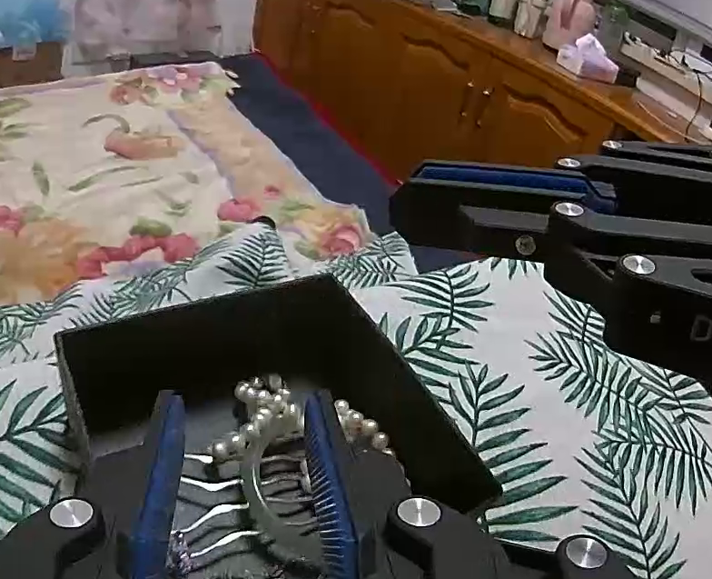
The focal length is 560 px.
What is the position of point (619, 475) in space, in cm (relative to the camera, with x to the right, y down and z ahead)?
(15.7, 10.6, 28.6)

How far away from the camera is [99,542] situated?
72 mm

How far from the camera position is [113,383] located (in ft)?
0.69

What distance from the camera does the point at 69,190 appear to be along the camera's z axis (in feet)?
2.66

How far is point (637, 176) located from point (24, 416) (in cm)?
25.4

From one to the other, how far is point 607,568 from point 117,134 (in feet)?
3.59

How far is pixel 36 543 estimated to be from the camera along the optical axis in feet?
0.21

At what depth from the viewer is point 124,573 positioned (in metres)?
0.07

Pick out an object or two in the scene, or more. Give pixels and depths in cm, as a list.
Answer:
- black box (247, 327): 24.1 cm

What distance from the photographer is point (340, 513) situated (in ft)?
0.28

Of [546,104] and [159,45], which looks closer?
[546,104]

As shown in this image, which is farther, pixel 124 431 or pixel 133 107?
pixel 133 107

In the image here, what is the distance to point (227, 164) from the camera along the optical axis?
98.5 cm

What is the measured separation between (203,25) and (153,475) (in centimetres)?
216.3

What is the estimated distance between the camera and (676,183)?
0.14 metres

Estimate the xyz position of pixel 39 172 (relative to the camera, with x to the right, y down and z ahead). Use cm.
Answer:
(-53.9, -20.3, 83.5)

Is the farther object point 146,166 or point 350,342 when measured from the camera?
point 146,166

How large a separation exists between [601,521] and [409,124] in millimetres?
1493
